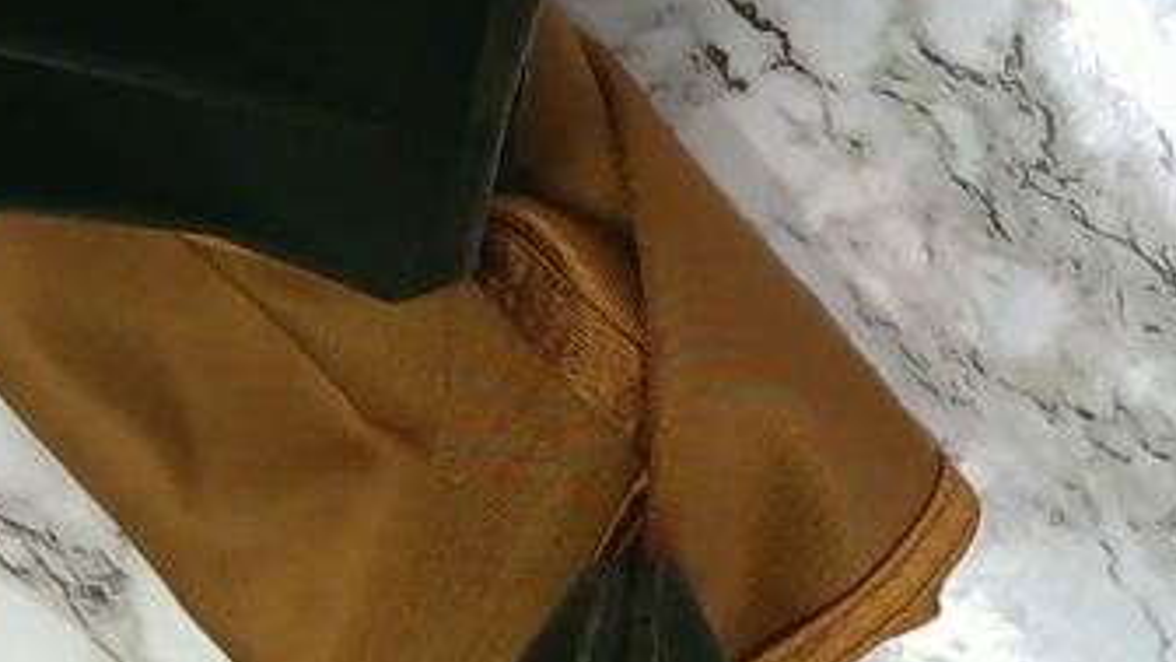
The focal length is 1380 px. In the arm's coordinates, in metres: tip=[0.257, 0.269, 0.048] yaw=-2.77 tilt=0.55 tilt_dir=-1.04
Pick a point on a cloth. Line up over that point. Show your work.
Cloth: at (372, 488)
Spot straight below the gripper: (666, 484)
Offset right in the image ~ -0.033 m
Offset up in the image ~ 0.005 m
Image right, in the arm's axes = (cos(yaw), sin(yaw)) = (cos(-2.77), sin(-2.77)) = (-0.932, -0.363)
Image up, in the arm's axes = (-sin(yaw), cos(yaw)) = (0.363, -0.932)
Move = offset right * image right + offset up * image up = -0.033 * (-0.932, -0.363) + 0.005 * (0.363, -0.932) = (0.033, 0.007) m
Target = tip + move = (0.257, 0.269) + (0.033, 0.007) = (0.290, 0.276) m
Length of the move = sqrt(0.033**2 + 0.007**2) = 0.034 m
Lined up already (within 0.02 m)? 0.034 >= 0.02, so no
